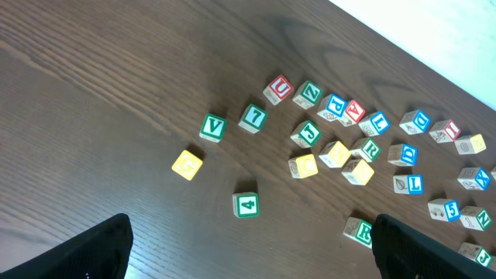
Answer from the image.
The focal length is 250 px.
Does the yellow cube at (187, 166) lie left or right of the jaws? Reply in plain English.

Horizontally, the yellow cube at (187, 166) is offset from the gripper to the left.

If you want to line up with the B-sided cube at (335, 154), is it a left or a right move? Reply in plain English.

To center on the B-sided cube at (335, 154), the arm must translate right.

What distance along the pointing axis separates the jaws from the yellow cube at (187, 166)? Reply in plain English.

The approach-axis offset between the TCP and the yellow cube at (187, 166) is 21.1 centimetres.

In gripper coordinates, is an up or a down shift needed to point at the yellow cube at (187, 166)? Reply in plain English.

To aim directly at the yellow cube at (187, 166), the end effector must shift, in its own frame, down.

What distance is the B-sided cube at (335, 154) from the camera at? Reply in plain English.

The B-sided cube at (335, 154) lies at roughly 38.6 centimetres from the camera.

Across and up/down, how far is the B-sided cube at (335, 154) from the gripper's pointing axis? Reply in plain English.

To center the B-sided cube at (335, 154) on the tool axis, the gripper moves 13.1 centimetres right and 11.8 centimetres down.

